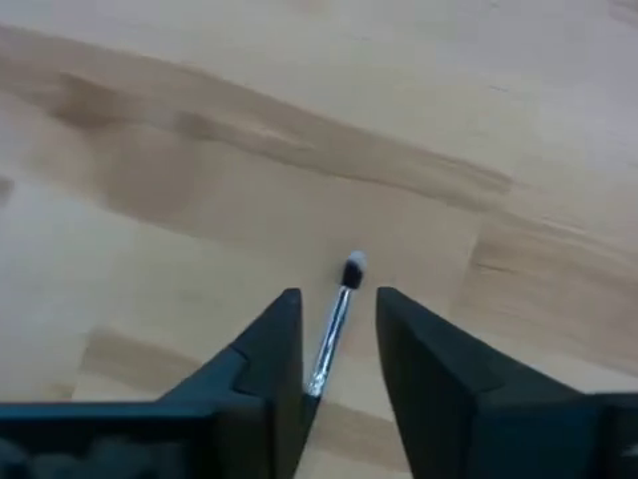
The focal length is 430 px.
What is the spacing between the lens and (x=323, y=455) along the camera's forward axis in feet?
0.555

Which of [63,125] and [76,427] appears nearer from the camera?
[76,427]

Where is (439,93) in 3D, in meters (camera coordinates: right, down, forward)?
(0.044, -0.054, 0.160)

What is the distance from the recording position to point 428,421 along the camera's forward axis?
0.248 ft

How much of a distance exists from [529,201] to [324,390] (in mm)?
105

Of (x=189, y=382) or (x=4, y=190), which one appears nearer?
(x=189, y=382)

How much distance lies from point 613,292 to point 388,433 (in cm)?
10.0

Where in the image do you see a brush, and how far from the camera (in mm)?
[335,326], 166 mm

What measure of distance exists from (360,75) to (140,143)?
0.087 metres

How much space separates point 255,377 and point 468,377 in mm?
31

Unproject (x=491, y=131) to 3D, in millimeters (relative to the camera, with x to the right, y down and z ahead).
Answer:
(63, -40, 161)

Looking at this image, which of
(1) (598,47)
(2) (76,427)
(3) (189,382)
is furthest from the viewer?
(1) (598,47)

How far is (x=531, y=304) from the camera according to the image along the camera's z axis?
0.539 ft

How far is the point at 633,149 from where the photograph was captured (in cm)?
16.0

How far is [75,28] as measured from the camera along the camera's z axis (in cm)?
16.0

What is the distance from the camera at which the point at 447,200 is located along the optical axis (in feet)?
0.533

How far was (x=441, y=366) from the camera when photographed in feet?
0.228

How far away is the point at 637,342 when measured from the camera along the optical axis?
0.165 meters
